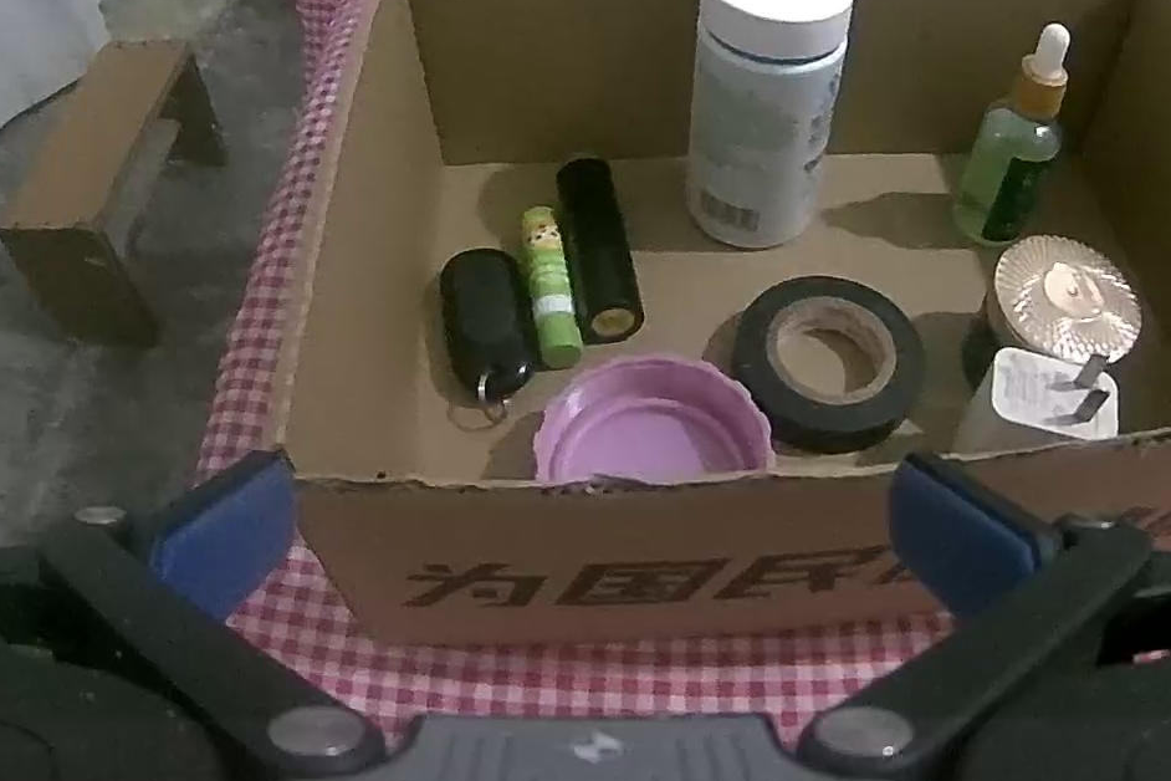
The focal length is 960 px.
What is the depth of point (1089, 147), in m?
0.38
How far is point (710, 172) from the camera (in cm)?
33.9
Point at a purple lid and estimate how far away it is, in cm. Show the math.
Position in the image: (650, 429)
Endpoints: (542, 420), (767, 417)
Size in the image = sqrt((767 - 542)^2 + (420 - 417)^2) = 225 px
Physical size: about 7.0 cm
Depth = focal length * physical size / size in the image = 960 * 7.0 / 225 = 29.9 cm
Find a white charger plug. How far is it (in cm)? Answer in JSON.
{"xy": [1052, 398], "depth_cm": 26.8}
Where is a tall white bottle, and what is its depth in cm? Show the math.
Position in the image: (768, 100)
Endpoints: (691, 88), (835, 104)
Size in the image = sqrt((835 - 691)^2 + (104 - 88)^2) = 145 px
Physical size: about 4.9 cm
Depth = focal length * physical size / size in the image = 960 * 4.9 / 145 = 32.4 cm
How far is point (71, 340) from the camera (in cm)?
102.5
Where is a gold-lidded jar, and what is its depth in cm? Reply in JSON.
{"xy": [1067, 295], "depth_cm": 29.5}
